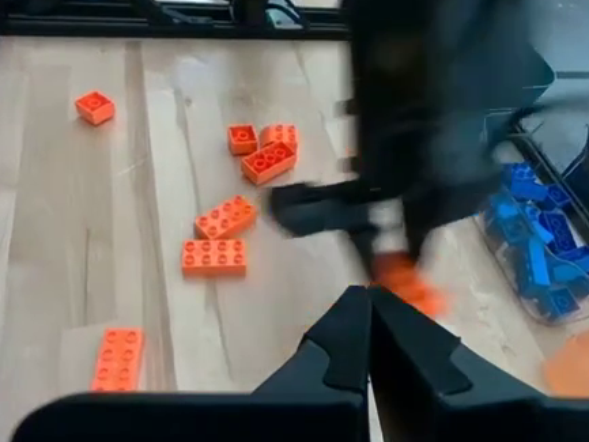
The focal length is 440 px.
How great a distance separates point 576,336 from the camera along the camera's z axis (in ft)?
1.444

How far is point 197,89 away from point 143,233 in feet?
0.832

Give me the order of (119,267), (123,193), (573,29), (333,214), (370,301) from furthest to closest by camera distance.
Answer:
(573,29)
(123,193)
(119,267)
(333,214)
(370,301)

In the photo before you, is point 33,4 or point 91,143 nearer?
point 91,143

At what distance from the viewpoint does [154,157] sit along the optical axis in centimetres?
54.9

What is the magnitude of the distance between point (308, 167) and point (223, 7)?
35.9 centimetres

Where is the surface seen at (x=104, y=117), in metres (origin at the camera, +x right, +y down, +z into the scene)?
(-0.233, -0.127, 0.563)

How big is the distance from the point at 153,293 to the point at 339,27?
0.568 m

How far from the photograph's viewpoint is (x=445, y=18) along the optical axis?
0.190 meters

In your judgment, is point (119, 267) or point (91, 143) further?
point (91, 143)

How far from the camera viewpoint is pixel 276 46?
0.732 meters

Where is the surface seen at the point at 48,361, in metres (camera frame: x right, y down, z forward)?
(-0.210, 0.120, 0.394)

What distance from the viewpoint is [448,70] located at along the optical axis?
0.202 metres

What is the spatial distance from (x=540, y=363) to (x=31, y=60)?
73.8 centimetres

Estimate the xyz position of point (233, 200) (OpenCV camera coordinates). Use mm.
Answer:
(-68, -23, 505)

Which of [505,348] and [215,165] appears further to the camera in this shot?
[215,165]

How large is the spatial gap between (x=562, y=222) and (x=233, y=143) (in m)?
0.429

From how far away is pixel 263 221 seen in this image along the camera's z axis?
515 mm

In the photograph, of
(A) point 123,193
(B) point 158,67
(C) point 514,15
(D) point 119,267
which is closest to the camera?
(C) point 514,15

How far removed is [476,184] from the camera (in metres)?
0.241

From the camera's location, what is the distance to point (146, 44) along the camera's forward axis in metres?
0.683

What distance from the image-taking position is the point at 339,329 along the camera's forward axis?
78mm

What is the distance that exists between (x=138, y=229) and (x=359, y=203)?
296mm
